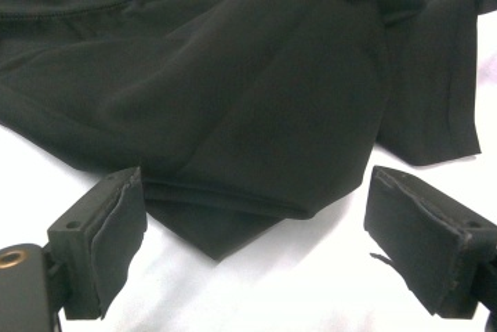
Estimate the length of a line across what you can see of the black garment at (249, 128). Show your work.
Physical size: about 26.4 cm
Edges: (11, 128), (472, 128)
Apparent size = 472 - 11 = 461 px
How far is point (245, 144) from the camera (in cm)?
12.3
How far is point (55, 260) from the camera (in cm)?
6.4
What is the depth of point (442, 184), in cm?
16.7
